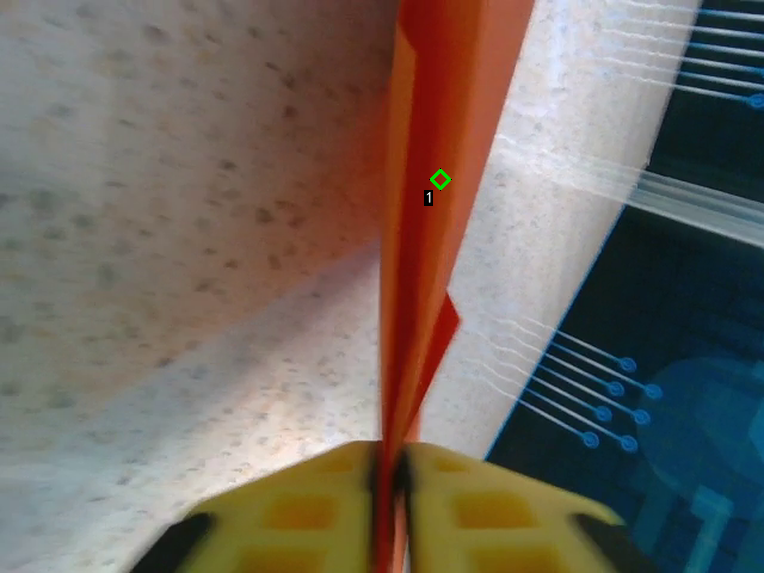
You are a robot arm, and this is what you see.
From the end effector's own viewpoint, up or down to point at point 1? Up
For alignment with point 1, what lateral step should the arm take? Right 0.9 cm
